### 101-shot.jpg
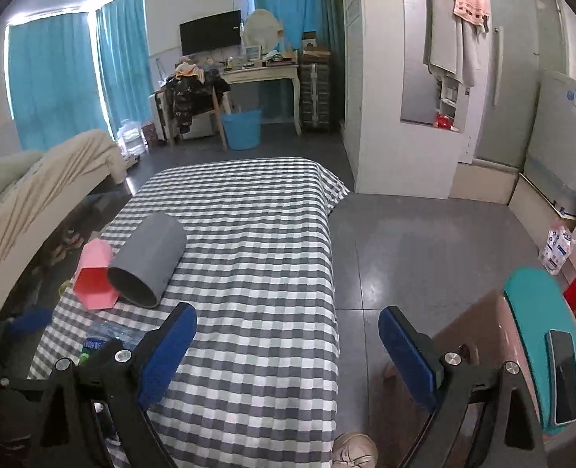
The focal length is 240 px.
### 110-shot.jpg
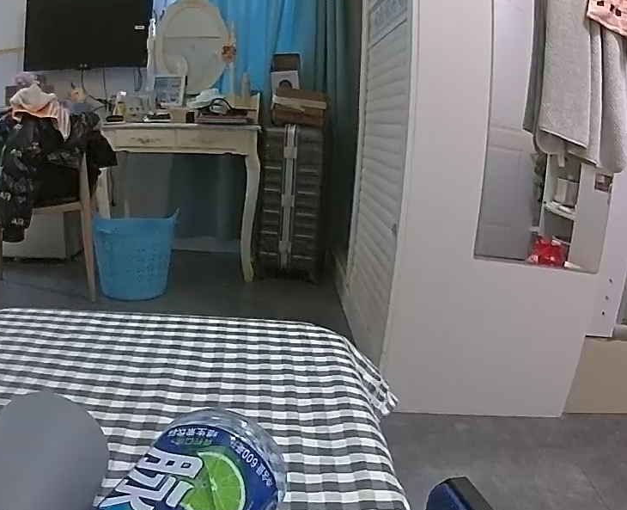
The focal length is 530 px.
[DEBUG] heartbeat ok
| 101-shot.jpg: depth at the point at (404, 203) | 1247 mm |
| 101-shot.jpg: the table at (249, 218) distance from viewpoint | 355 mm |
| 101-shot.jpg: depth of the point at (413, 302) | 776 mm |
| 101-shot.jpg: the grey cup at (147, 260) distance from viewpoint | 221 mm |
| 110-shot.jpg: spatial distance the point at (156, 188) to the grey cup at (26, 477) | 2619 mm |
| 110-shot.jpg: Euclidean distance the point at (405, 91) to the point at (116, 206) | 1895 mm |
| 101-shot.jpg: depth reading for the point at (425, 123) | 1022 mm |
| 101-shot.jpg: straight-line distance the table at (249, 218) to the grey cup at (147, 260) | 168 mm |
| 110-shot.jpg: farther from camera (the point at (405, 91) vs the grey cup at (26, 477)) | the point at (405, 91) |
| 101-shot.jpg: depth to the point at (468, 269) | 853 mm |
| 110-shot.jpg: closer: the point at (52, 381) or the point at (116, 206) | the point at (52, 381) |
